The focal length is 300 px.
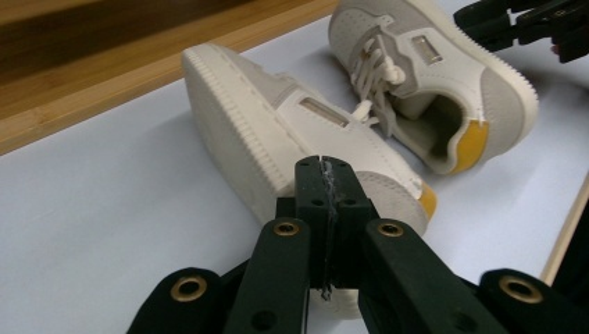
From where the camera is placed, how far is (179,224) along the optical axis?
0.566ft

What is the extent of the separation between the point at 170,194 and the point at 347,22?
0.176 meters

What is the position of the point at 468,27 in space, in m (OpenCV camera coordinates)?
(0.143, -0.115, 0.245)

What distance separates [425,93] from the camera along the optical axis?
19.8 centimetres

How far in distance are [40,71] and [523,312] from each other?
31.6cm

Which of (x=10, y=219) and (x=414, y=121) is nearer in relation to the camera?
(x=10, y=219)

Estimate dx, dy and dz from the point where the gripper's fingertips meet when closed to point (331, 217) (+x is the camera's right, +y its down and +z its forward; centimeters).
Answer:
(0.0, 0.6, -3.3)

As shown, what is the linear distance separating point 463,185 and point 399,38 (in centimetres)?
10.8

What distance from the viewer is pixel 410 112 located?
215mm

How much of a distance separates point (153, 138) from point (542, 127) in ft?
1.009

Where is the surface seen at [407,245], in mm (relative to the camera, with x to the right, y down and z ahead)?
(25, 18, 68)

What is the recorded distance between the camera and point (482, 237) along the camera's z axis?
0.602ft

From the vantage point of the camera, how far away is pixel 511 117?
177 mm

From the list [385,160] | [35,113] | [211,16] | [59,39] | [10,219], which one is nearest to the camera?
[385,160]

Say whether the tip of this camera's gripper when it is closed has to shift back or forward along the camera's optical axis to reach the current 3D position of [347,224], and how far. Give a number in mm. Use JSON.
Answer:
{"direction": "back", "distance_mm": 33}

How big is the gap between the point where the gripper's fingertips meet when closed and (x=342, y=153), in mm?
26

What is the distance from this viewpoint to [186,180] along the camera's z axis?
7.50 inches

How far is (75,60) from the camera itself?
0.805 ft

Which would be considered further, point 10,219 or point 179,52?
point 179,52

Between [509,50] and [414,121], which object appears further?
[509,50]

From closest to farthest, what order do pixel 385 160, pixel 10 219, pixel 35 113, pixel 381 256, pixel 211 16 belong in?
1. pixel 381 256
2. pixel 385 160
3. pixel 10 219
4. pixel 35 113
5. pixel 211 16

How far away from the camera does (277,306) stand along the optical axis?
0.052 m

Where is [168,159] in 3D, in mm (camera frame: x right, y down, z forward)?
(-83, -5, 199)

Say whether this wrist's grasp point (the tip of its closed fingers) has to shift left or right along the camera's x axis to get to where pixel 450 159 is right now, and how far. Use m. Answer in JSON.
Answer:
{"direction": "right", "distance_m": 0.084}

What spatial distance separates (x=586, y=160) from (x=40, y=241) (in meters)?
0.370

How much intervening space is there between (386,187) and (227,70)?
0.097m

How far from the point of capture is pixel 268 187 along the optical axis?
0.116 m
